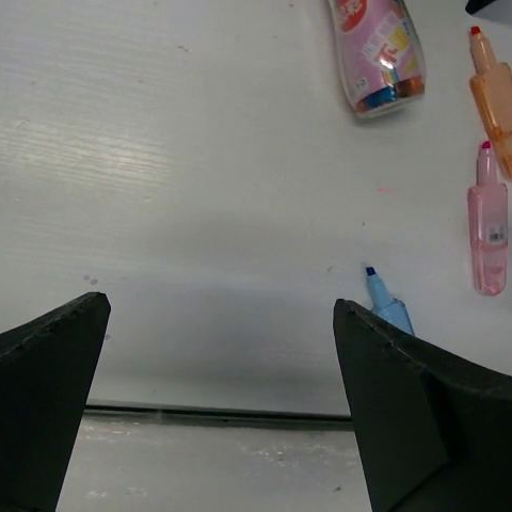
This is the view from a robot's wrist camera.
Prompt: How long do you think the pink highlighter near (486,197) is (inches)? Don't use digits.
Response: four inches

Prompt: What is the direct line distance between the orange highlighter near (494,88) and the blue highlighter near (387,308) (inches)? Don't use digits.
Response: seven inches

